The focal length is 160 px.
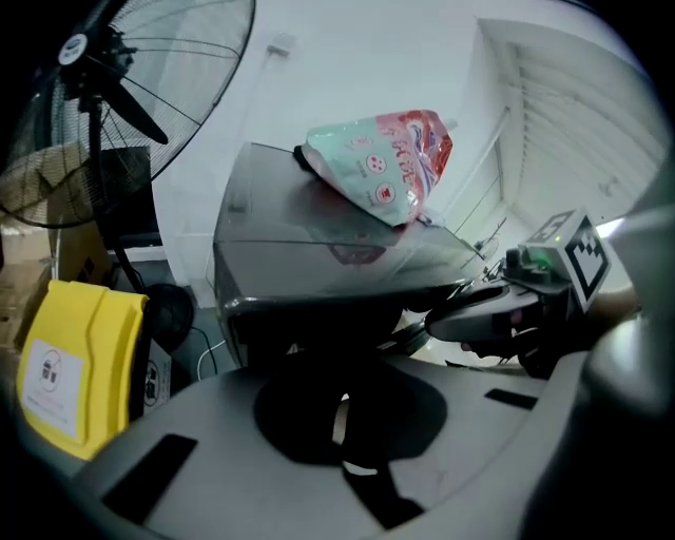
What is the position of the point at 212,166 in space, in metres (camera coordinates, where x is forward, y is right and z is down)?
(0.465, -0.511, -0.409)

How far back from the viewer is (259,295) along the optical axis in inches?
2.62

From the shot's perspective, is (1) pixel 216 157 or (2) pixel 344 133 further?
(1) pixel 216 157

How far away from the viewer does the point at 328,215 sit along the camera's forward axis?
0.449 feet

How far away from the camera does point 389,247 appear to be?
0.142m

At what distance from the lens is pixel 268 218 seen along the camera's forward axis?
0.105 metres

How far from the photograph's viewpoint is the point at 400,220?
179mm

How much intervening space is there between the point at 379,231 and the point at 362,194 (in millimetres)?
46

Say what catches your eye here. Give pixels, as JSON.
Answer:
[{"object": "standing fan", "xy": [138, 94]}]

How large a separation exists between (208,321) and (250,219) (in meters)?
0.904

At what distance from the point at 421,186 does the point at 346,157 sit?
109mm

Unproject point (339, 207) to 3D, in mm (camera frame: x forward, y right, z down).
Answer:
(157, -2, -63)

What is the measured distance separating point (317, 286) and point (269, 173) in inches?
5.83

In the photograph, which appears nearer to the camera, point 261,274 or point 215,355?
point 261,274

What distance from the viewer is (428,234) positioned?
0.251 meters

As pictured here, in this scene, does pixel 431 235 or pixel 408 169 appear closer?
pixel 408 169

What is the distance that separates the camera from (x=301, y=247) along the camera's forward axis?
3.94 inches

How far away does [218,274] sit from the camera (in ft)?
0.220
